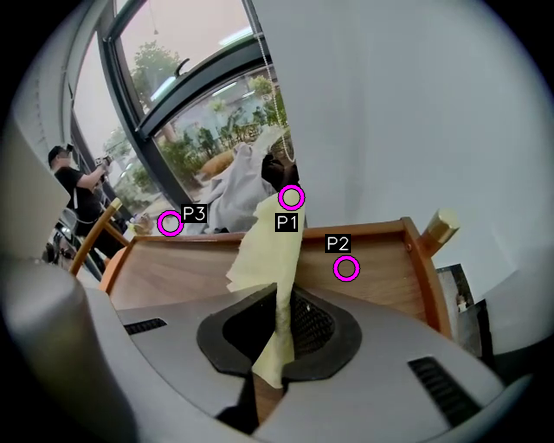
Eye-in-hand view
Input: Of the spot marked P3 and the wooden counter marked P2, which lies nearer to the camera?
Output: Going with the wooden counter marked P2.
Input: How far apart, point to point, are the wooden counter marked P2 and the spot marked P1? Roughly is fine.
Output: Around 81 millimeters, point to point.
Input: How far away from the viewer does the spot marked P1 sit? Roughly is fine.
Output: 103 millimeters, roughly.
